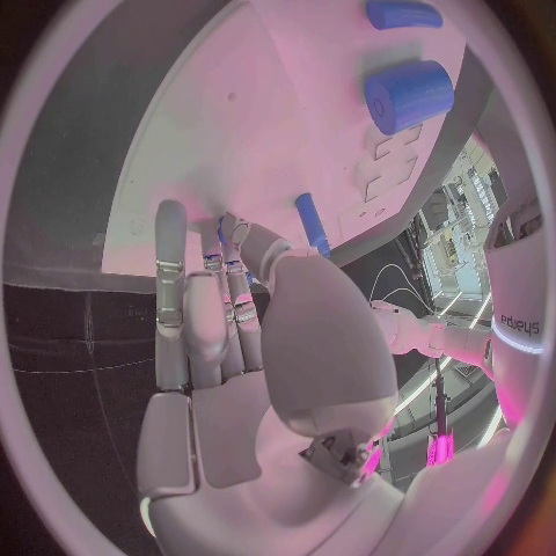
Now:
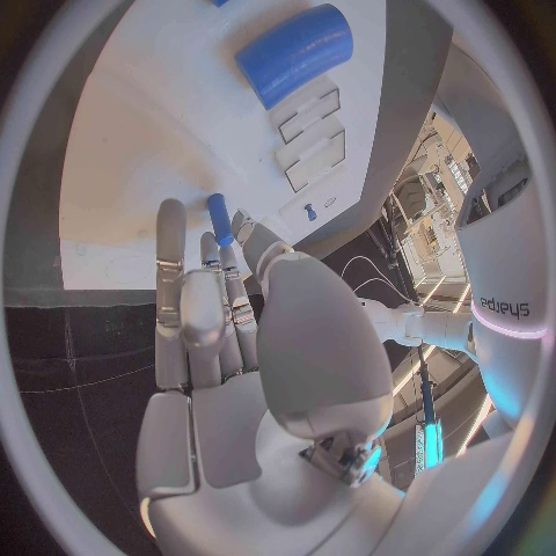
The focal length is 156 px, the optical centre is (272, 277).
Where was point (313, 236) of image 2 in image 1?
[353, 240]
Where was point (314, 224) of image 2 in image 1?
[359, 229]
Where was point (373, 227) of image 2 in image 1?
[400, 236]
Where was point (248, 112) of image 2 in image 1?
[355, 125]
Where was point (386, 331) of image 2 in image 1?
[413, 341]
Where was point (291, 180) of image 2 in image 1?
[368, 191]
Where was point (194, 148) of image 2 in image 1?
[302, 143]
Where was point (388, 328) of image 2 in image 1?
[415, 337]
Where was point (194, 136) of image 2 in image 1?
[307, 131]
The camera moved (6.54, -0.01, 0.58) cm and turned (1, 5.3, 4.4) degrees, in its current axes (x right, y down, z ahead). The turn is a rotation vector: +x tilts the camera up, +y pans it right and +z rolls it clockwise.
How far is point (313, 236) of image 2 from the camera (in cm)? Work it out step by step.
In image 1: (353, 240)
Lens distortion: too large to triangulate
Depth: about 38.1 cm
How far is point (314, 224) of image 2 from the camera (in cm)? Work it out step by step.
In image 1: (359, 229)
Lens distortion: too large to triangulate
Depth: about 30.9 cm
